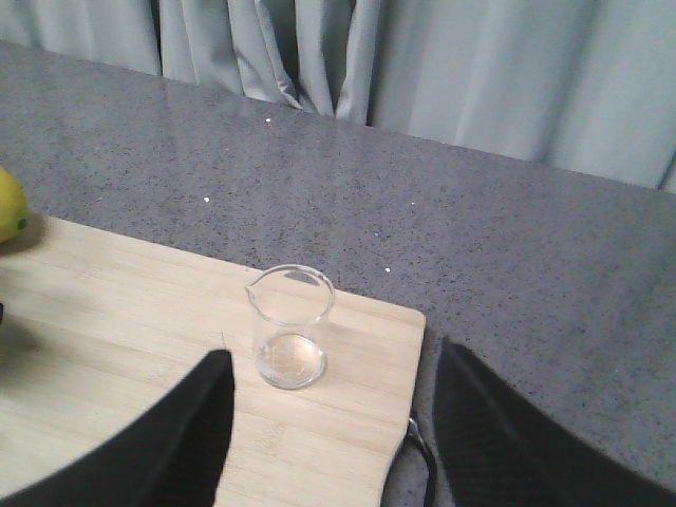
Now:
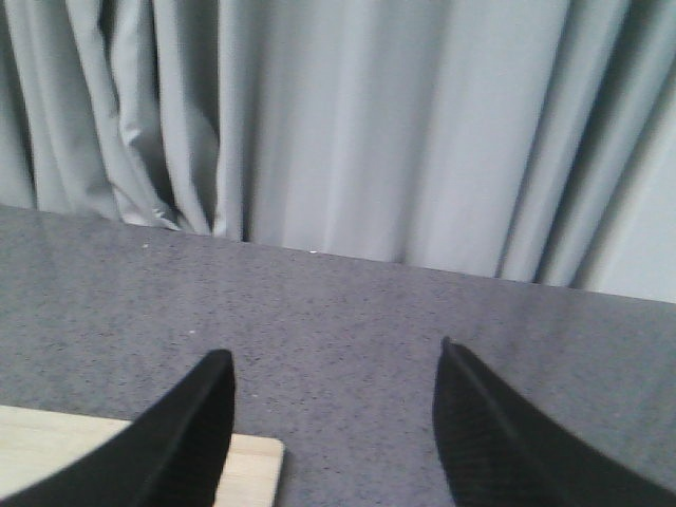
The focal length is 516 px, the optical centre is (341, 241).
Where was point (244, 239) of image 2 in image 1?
[368, 123]
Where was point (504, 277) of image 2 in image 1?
[668, 188]
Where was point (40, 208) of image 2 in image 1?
[166, 75]
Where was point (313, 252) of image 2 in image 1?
[443, 143]
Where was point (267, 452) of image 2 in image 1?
[410, 321]
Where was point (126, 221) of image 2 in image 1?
[248, 95]
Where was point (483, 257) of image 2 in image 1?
[645, 162]
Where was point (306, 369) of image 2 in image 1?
[441, 252]
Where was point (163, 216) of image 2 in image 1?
[286, 90]
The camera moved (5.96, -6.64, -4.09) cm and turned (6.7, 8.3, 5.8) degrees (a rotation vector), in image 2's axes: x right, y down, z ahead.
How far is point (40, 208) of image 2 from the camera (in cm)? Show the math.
In image 1: (166, 75)
Lens distortion: small
Corrected for the turn = (166, 75) rotated by (-6.7, -8.3, -5.8) degrees = (71, 154)
Parallax in y = 154 - 208 = -54 px
Pixels from centre = 154 - 241 = -87 px
Depth = (focal length * move down - pixels from centre * move ahead) / parallax = (516 * (-6.64) - (-87) * (-4.09)) / (-54) = (-3426.24 - 355.83) / (-54) = -3782.07 / (-54) = 70.0 cm
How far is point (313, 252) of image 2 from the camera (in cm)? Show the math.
In image 1: (443, 143)
Lens distortion: small
Corrected for the turn = (443, 143) rotated by (-6.7, -8.3, -5.8) degrees = (359, 200)
Parallax in y = 200 - 252 = -52 px
Pixels from centre = 200 - 241 = -41 px
Depth = (focal length * move down - pixels from centre * move ahead) / parallax = (516 * (-6.64) - (-41) * (-4.09)) / (-52) = (-3426.24 - 167.69) / (-52) = -3593.93 / (-52) = 69.1 cm
